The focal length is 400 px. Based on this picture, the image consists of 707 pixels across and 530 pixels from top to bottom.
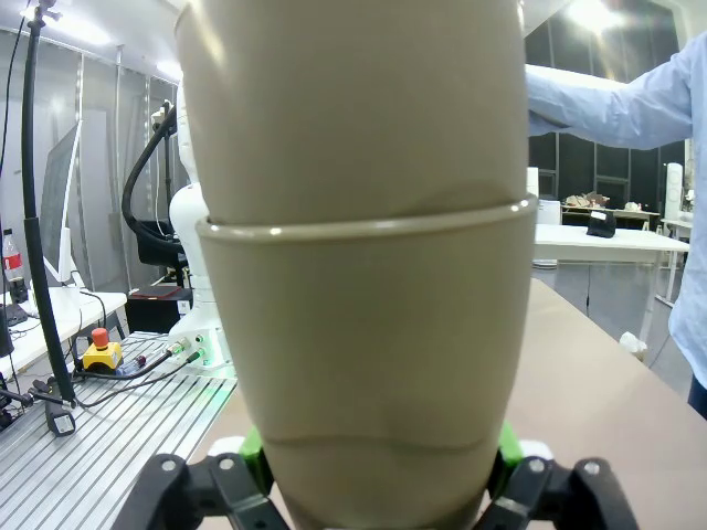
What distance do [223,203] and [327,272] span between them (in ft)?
0.071

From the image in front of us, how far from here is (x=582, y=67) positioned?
190.15 inches

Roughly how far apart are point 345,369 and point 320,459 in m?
0.026

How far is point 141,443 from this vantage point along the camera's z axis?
1.821ft

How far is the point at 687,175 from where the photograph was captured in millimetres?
4870

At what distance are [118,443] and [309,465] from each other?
649 millimetres

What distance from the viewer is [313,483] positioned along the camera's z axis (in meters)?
0.083

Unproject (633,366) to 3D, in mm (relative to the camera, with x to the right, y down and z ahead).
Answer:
(418, 134, 481)

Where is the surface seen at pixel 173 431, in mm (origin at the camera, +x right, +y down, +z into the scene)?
(-309, 265, 597)

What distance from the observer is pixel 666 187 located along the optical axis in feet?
16.860

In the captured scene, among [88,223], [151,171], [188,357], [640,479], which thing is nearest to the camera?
[640,479]

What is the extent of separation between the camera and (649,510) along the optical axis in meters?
0.230

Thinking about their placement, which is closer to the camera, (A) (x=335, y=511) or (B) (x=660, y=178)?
(A) (x=335, y=511)

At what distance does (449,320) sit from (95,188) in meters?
3.841

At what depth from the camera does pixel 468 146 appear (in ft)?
0.187

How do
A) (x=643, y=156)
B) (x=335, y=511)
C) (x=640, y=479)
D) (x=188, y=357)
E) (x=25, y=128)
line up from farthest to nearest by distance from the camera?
(x=643, y=156) → (x=188, y=357) → (x=25, y=128) → (x=640, y=479) → (x=335, y=511)

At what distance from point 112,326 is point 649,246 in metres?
2.965

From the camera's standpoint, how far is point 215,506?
3.38 inches

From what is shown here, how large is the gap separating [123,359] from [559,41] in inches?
259.81

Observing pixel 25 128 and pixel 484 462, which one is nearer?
pixel 484 462

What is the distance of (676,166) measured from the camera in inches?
191.07

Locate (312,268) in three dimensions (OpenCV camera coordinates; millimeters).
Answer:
(-7, -1, 61)

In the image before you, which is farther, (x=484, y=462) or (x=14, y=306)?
(x=14, y=306)
